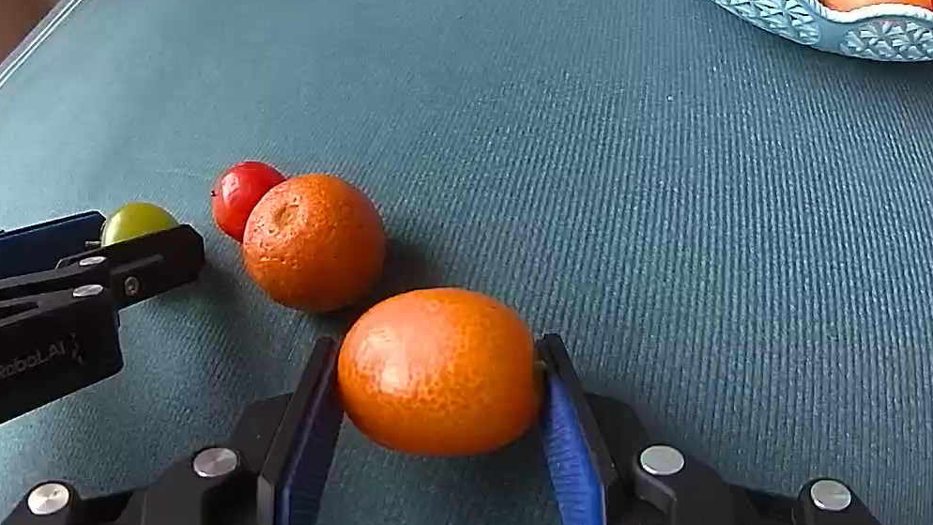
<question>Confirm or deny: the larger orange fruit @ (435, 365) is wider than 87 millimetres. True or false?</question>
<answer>false</answer>
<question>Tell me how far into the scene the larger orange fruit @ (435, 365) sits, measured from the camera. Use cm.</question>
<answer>9.8</answer>
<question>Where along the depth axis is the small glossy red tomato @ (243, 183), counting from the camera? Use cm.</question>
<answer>17.4</answer>
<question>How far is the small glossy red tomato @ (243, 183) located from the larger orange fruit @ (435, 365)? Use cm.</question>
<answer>10.4</answer>
